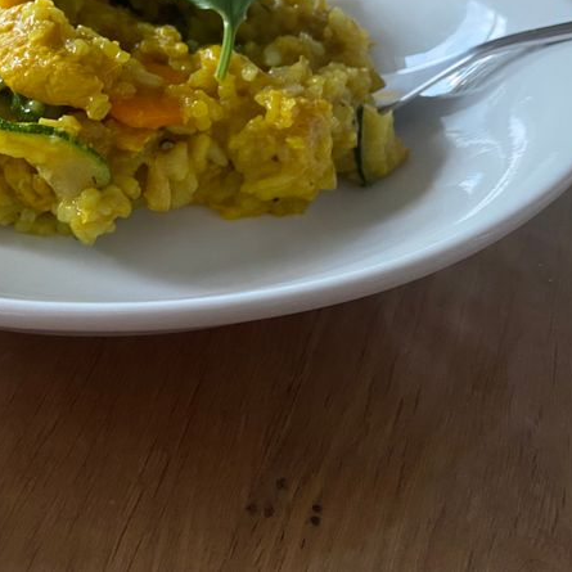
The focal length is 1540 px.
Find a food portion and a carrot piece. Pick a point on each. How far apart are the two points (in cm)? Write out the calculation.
Food portion: pixel (99, 70), depth ≈ 35.9 cm
Carrot piece: pixel (147, 111), depth ≈ 36.4 cm
Gap across the image ≈ 1.5 cm
Depth gap = 36.4 - 35.9 = 0.5 cm
Total distance = sqrt(gap across the image^2 + depth gap^2) = sqrt(1.5^2 + 0.5^2) = 1.6 cm
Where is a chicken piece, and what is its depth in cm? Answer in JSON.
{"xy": [50, 55], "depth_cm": 35.6}
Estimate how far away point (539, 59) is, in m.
0.394
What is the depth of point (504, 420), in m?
0.329
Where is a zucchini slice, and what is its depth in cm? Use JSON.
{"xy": [44, 151], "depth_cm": 35.0}
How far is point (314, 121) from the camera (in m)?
0.365
